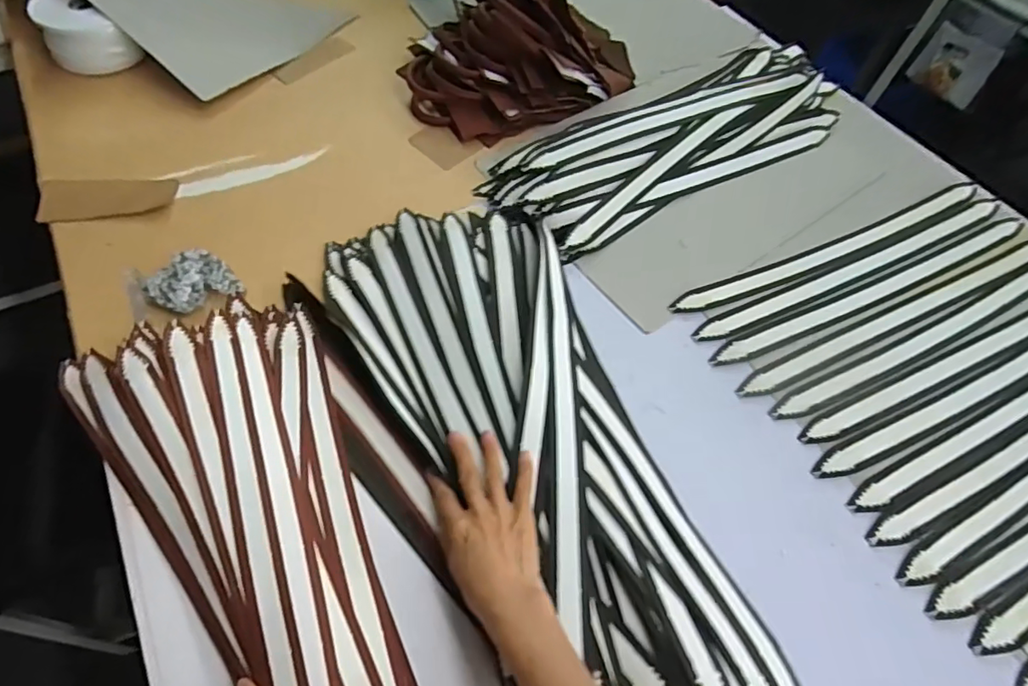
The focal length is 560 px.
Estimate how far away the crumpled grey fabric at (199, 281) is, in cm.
65.4
